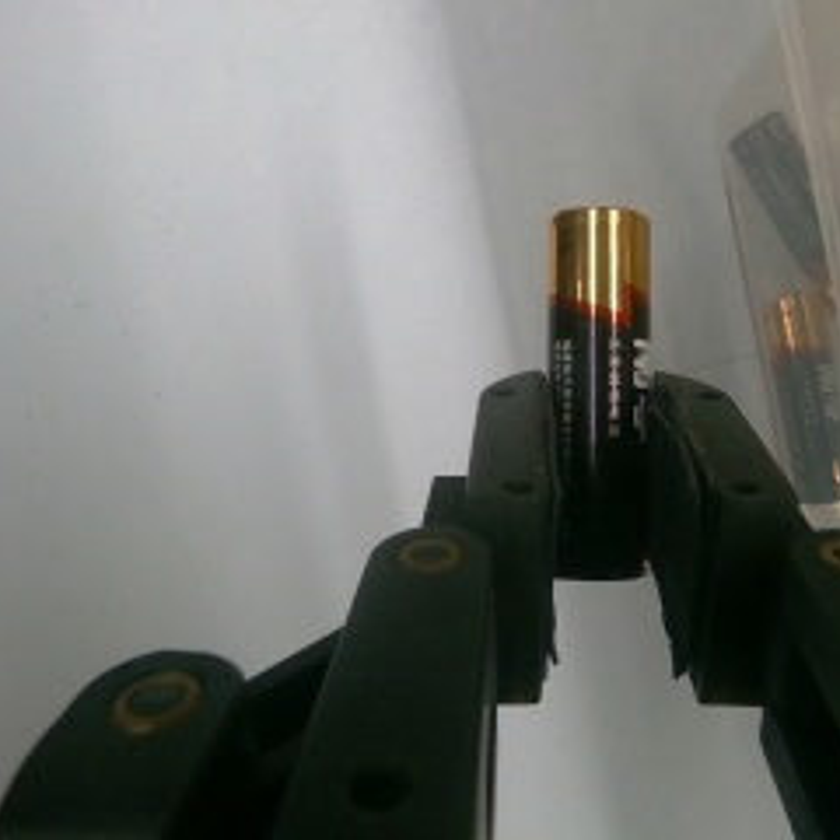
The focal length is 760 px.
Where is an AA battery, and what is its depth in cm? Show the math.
Position in the image: (596, 236)
Opposite edges: (600, 208), (600, 575)
Size in the image = 575 - 208 = 367 px
Actual size ~ 4.4 cm
Distance from the camera = focal length * actual size / size in the image = 760 * 4.4 / 367 = 9.1 cm
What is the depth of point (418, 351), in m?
0.203
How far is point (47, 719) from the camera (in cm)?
19.3
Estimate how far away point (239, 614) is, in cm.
19.8
